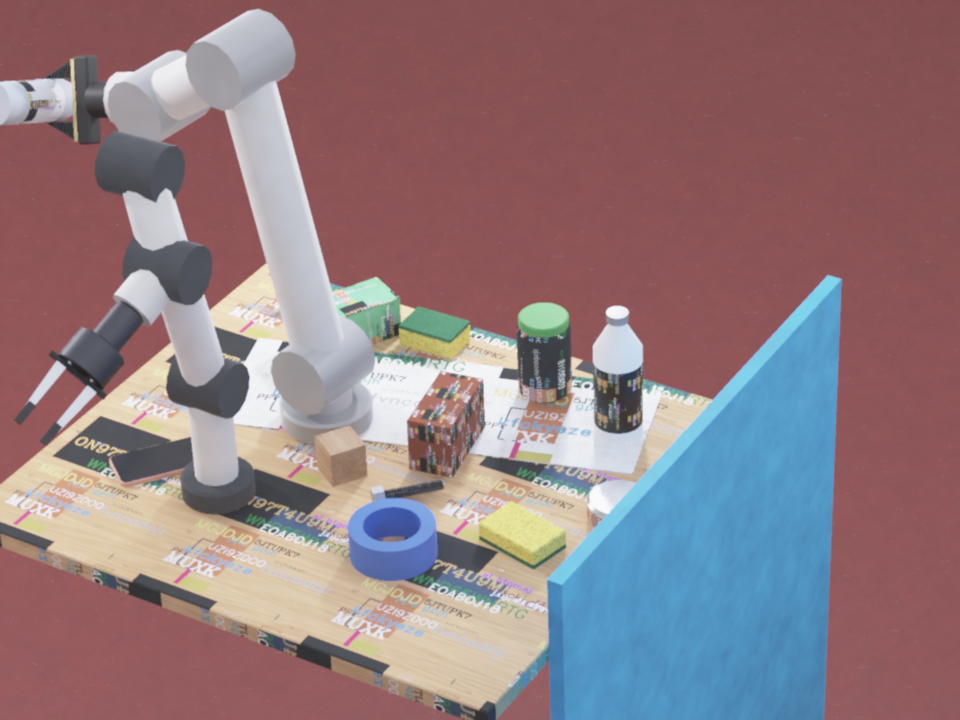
**Question:** Tell which is farther away: the point at 280,219 or the point at 197,215.
**Answer:** The point at 197,215

**Question:** In three-dimensional space, how far apart are the box at pixel 446,424 and the point at 848,110 in m?
**Answer:** 2.67m

**Question:** distance from the block at pixel 341,456 to the bottle at pixel 35,101 in m?
**Answer:** 0.66m

**Question:** So which is further, the block at pixel 341,456 or the point at 848,110?
**Answer:** The point at 848,110

**Question:** Which is at less depth: the point at 918,375 or the box at pixel 446,424?
**Answer:** The box at pixel 446,424

**Question:** How far does the camera sit from the bottle at pixel 35,101 in m?
**Answer:** 4.25m

**Question:** What depth does the camera see the point at 243,501 at in m?
**Answer:** 4.10m

